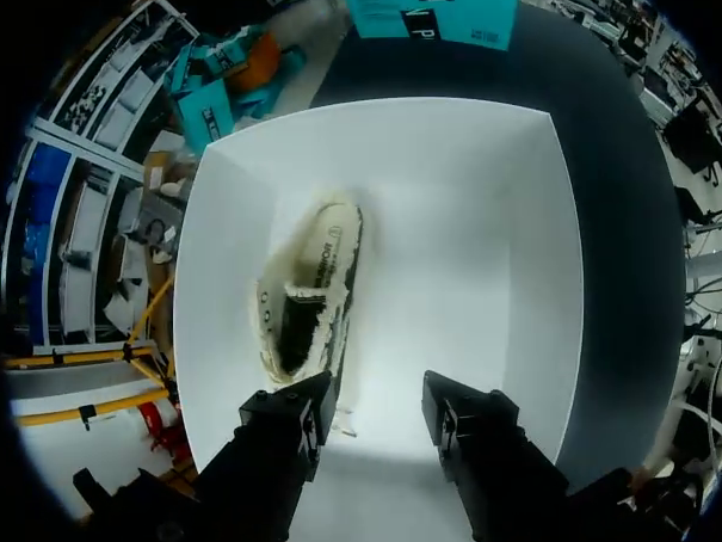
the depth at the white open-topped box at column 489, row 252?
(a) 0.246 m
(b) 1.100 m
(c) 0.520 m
(a)

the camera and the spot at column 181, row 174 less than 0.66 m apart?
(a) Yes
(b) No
(b)

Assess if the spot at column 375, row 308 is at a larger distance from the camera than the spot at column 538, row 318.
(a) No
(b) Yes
(b)

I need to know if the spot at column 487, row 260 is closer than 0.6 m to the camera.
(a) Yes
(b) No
(a)

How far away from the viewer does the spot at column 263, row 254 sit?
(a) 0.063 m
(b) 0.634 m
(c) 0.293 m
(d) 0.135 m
(c)

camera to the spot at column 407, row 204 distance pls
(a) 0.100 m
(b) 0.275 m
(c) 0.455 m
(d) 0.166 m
(b)

